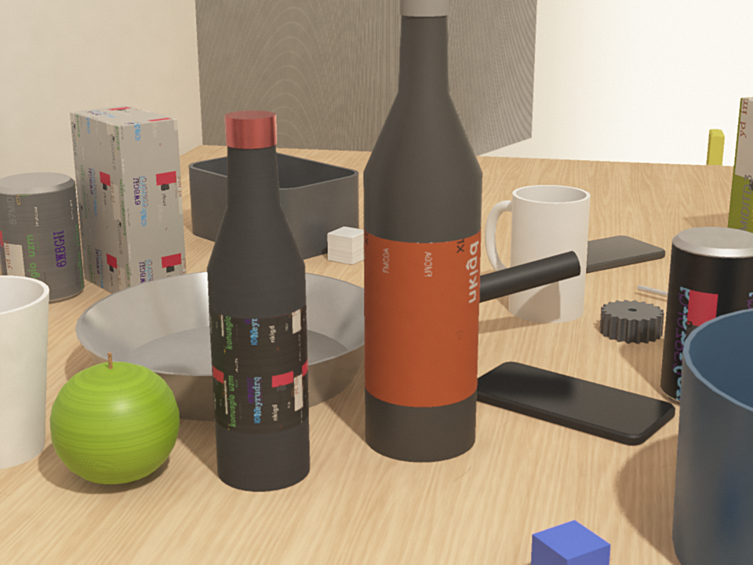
* **the bottle at <422, 258> camera range:** 69.4 centimetres
* **the mug at <541, 242> depth:** 96.6 centimetres
* **the box at <128, 195> camera distance:** 100.7 centimetres
